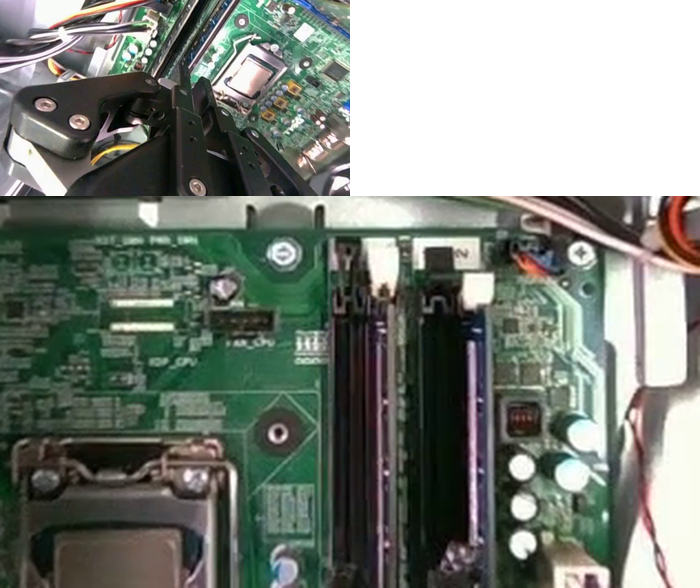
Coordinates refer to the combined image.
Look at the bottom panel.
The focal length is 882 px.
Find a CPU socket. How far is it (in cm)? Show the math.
Position in the image: (119, 586)
Endpoints: (21, 579), (238, 569)
Size in pixels = √((238 − 21)² + (579 − 569)²) = 217 px
True size ≈ 5.1 cm
Distance = focal length × true size / size in pixels = 882 × 5.1 / 217 = 20.7 cm
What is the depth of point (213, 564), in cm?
20.7
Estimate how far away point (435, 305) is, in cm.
20.3
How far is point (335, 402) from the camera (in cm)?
21.1
